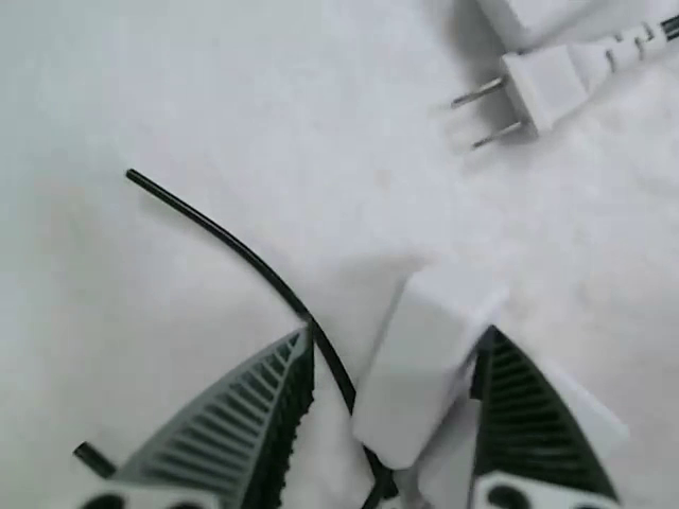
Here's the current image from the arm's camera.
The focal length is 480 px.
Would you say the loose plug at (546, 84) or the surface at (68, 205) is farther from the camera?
surface at (68, 205)
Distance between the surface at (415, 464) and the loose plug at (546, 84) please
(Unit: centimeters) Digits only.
10.9
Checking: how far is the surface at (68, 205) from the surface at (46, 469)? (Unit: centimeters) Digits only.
9.0
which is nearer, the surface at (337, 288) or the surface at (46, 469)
surface at (337, 288)
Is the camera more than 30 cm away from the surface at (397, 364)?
nope
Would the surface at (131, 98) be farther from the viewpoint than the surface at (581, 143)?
yep
